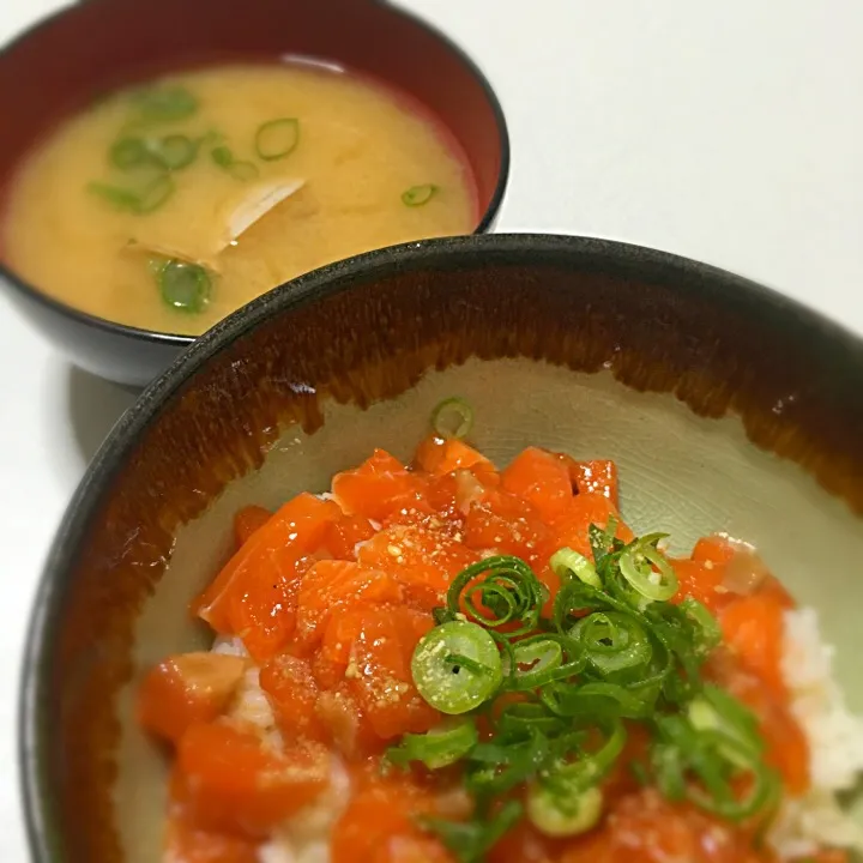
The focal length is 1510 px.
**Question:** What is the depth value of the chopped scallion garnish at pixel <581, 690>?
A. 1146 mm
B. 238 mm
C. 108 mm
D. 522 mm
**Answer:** B

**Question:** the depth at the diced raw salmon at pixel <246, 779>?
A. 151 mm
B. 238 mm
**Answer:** B

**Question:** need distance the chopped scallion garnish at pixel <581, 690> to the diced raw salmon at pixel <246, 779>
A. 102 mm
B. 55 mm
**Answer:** B

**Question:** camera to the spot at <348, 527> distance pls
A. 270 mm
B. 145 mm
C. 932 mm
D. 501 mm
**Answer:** A

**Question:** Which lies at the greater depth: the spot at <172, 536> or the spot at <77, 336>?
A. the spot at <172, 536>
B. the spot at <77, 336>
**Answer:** B

